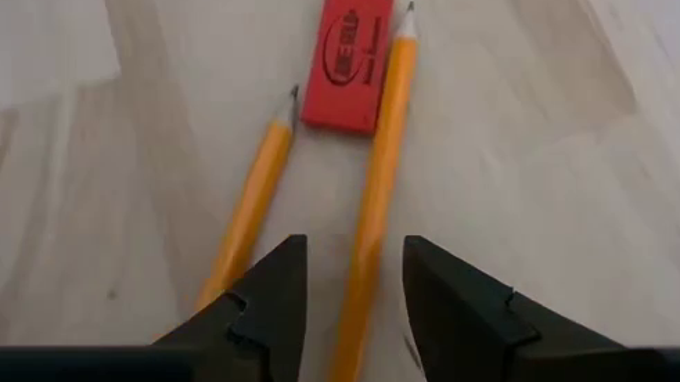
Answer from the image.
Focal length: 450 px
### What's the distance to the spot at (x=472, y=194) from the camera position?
roughly 0.115 metres

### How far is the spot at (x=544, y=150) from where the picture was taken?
roughly 0.119 metres

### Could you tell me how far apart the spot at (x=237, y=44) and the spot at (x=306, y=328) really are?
roughly 0.077 metres

